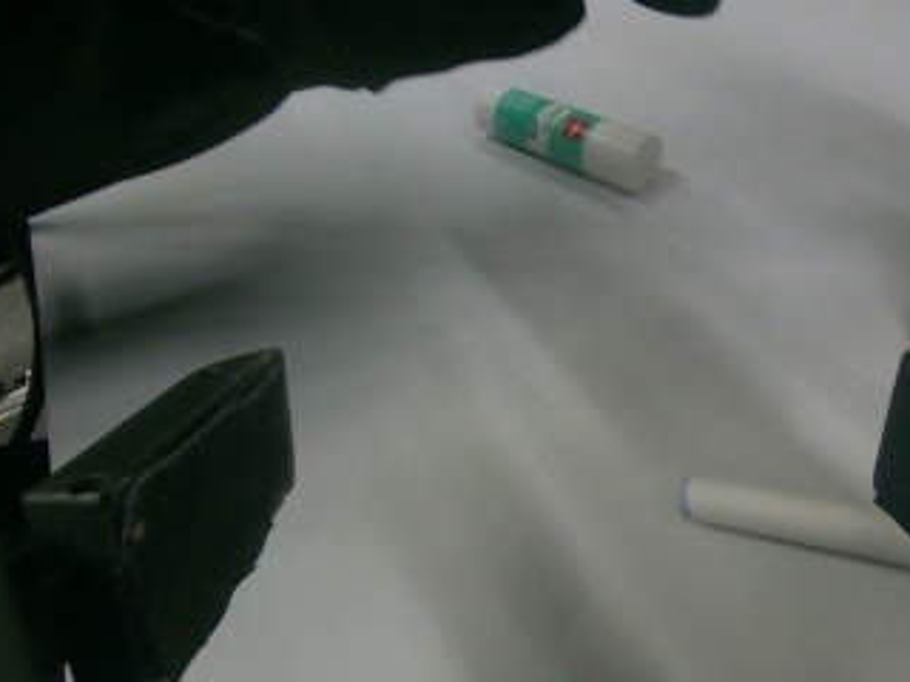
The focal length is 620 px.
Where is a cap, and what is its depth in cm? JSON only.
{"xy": [797, 518], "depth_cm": 16.3}
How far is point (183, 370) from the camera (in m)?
0.248
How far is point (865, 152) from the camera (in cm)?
27.0
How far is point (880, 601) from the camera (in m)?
0.156
